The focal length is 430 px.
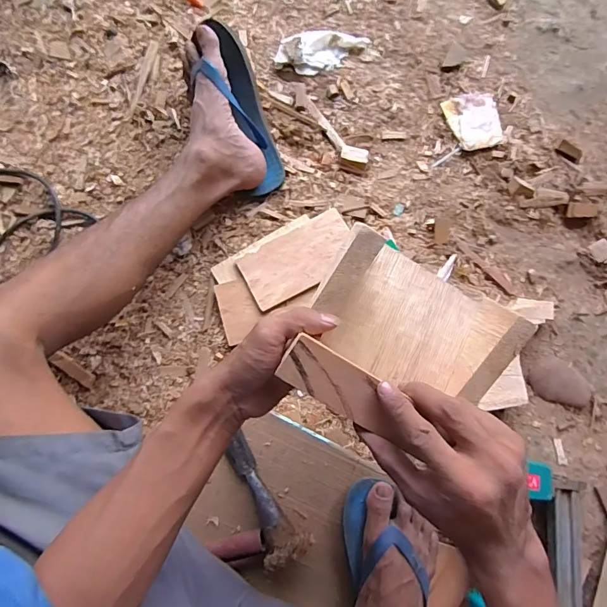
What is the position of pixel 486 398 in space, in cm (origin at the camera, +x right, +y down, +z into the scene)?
(23.4, 12.1, 54.6)

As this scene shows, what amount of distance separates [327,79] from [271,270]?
0.34m

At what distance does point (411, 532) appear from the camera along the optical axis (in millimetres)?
498

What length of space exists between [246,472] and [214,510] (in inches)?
2.56

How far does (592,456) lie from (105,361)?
689 mm

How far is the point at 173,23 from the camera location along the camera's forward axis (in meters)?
0.72

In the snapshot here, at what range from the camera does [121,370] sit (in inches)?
24.19

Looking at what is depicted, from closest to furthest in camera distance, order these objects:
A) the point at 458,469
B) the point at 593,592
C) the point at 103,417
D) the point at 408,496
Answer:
1. the point at 458,469
2. the point at 408,496
3. the point at 103,417
4. the point at 593,592

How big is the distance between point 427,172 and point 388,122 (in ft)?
0.34

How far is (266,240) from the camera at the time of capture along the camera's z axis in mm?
633

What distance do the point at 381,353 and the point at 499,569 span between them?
0.17 meters

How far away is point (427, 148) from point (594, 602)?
0.65 m

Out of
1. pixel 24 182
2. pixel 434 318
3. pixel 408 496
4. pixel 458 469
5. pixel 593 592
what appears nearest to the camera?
pixel 458 469

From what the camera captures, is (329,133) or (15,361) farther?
(329,133)

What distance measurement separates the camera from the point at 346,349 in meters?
0.37

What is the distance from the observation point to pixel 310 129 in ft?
2.27

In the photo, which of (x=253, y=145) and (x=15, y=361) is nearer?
(x=15, y=361)

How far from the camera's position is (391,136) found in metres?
0.69

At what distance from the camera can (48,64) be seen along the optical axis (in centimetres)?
70.8

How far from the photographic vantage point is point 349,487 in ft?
1.72

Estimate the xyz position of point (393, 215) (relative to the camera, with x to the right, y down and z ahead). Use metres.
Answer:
(0.137, -0.134, 0.653)

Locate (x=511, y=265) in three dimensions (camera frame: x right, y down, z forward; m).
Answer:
(0.312, -0.057, 0.643)
